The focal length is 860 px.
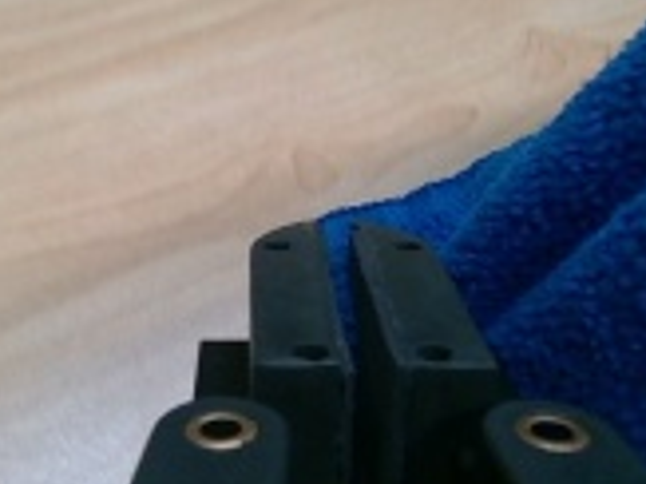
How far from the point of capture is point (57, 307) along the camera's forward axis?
172 millimetres

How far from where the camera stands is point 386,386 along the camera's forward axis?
0.268ft

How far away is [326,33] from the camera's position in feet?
0.82

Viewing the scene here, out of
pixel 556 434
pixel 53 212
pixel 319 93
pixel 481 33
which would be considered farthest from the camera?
pixel 481 33

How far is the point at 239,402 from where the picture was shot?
0.07m

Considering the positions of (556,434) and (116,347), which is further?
(116,347)

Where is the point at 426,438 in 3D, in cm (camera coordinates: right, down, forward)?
(0.9, 1.8, 7.9)

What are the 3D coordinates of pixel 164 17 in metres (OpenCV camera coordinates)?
(-0.044, -0.062, 0.237)

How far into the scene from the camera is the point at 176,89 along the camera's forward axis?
22.1 cm

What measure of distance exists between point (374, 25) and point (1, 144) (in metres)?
0.12

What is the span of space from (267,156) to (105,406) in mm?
79

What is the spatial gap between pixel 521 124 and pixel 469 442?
0.600ft

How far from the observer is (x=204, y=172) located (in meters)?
0.20

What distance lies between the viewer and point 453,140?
0.24 meters

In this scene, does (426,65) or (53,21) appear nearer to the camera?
(53,21)

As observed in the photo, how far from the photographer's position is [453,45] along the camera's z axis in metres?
0.26

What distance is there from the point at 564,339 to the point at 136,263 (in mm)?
106

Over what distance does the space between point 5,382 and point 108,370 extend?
20 mm

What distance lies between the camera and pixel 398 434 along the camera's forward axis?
0.259 ft

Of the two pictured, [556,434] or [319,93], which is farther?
[319,93]

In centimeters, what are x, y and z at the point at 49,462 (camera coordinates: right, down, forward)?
(-5.0, 4.0, 15.2)

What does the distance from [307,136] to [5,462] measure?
0.11 m

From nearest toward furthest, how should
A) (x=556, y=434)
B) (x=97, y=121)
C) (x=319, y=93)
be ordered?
(x=556, y=434) < (x=97, y=121) < (x=319, y=93)
